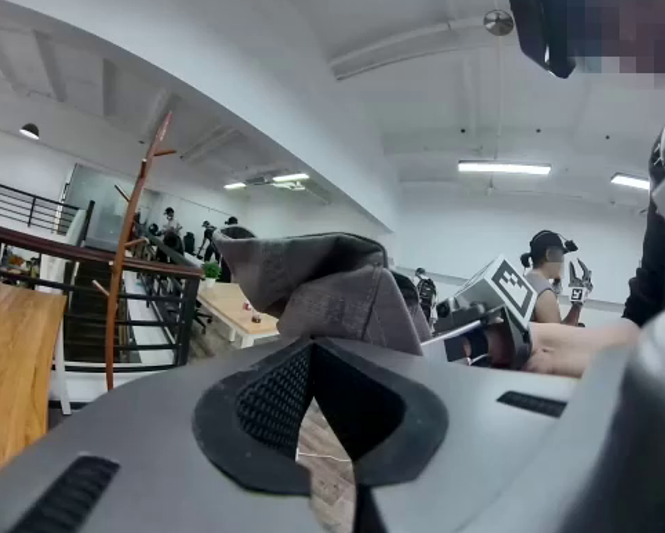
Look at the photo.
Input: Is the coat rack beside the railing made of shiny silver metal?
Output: No, the coat rack is reddish-brown and looks wooden.
Input: The surface at (366, 304) — depth (millimetres)? A rough figure will do. Don't use digits.
Output: One hundred ten millimetres
Input: how far is the grey cloth seen at (319, 283) from the surface at (414, 410) in real life
Give it in millimetres. A rough figure will do. Don't use digits.
Output: Seventy-seven millimetres
Input: I'd like the distance from the camera to the surface at (213, 370). Give it in millimetres. A rough figure will do. Don't use digits.
Output: Seventy millimetres
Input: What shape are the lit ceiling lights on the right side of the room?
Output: They are long, narrow rectangles.
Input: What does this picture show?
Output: A bright, white-walled indoor space with a grey cloth held up near the camera, a wooden coat rack by a railing, tables, and several people wearing headgear.
Input: the depth at the surface at (364, 301) (millimetres)? A rough figure will do. Don't use digits.
Output: One hundred ten millimetres
